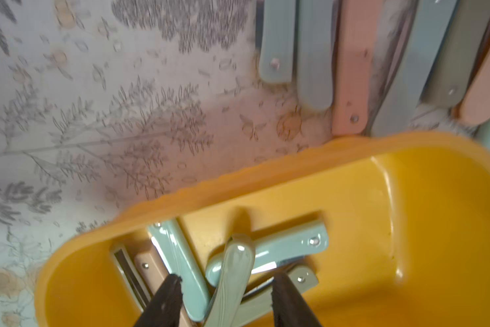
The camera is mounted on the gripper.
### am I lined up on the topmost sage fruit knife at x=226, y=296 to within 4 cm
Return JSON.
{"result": false}

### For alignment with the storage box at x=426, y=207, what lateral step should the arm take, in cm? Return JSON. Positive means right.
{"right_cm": 13.2}

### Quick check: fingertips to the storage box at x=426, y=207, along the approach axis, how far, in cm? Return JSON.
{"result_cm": 5.7}

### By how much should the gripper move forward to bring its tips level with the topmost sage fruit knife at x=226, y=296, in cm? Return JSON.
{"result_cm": 4.7}

